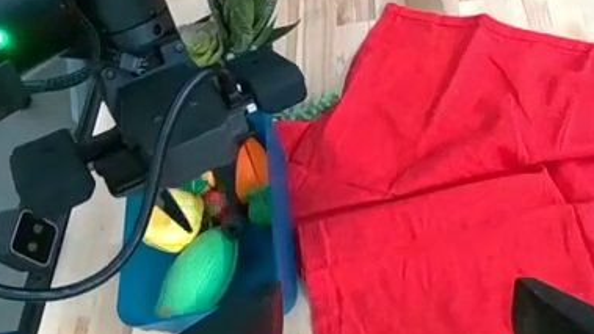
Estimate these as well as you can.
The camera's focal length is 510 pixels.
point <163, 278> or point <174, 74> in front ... point <174, 74>
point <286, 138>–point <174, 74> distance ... 20.5 centimeters
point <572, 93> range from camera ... 43.7 centimeters
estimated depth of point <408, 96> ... 49.1 centimeters
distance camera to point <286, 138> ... 49.7 centimeters
